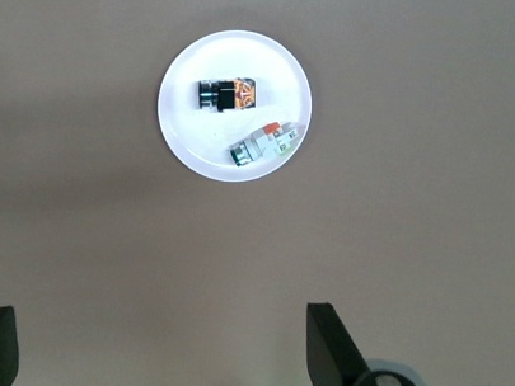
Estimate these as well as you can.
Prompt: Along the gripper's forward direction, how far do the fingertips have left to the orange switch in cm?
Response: approximately 42.7cm

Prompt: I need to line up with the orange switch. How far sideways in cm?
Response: 5.4cm right

